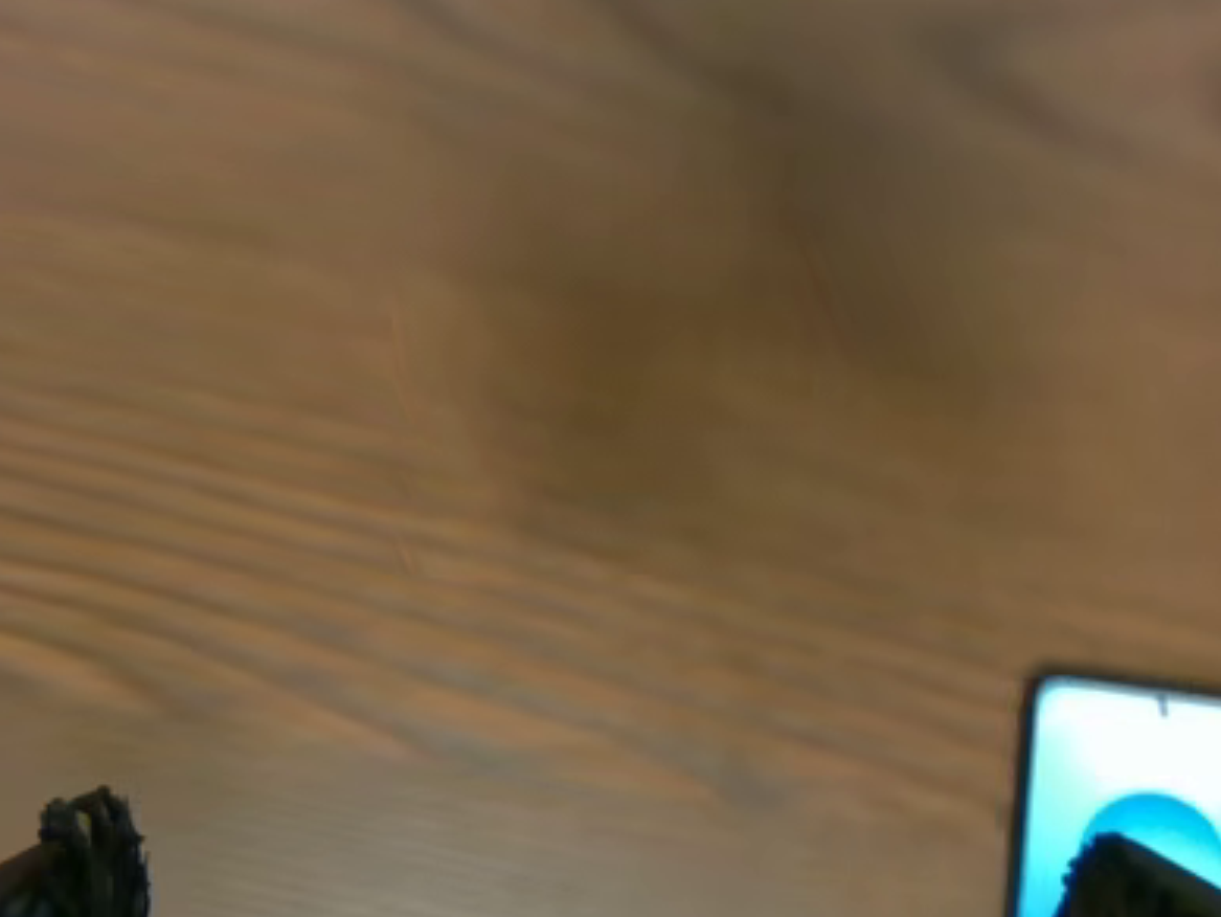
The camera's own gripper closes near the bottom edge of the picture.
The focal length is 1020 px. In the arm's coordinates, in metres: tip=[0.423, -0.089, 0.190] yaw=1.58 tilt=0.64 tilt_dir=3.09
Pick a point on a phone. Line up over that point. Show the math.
Phone: pixel (1153, 761)
Going straight down, the gripper lands at: (567, 784)
Error right in the image ≈ 0.164 m
Error up in the image ≈ 0.006 m
Image right, in the arm's axes = (cos(yaw), sin(yaw)) = (cos(1.58), sin(1.58)) = (-0.009, 1.000)
Image up, in the arm's axes = (-sin(yaw), cos(yaw)) = (-1.000, -0.009)
Move = error right * image right + error up * image up = 0.164 * (-0.009, 1.000) + 0.006 * (-1.000, -0.009) = (-0.007, 0.164) m
Target = tip + move = (0.423, -0.089) + (-0.007, 0.164) = (0.416, 0.075) m
Length of the move = sqrt((-0.007)^2 + 0.164^2) = 0.164 m
Lined up to begin with (within 0.02 m)? 0.164 >= 0.02, so no
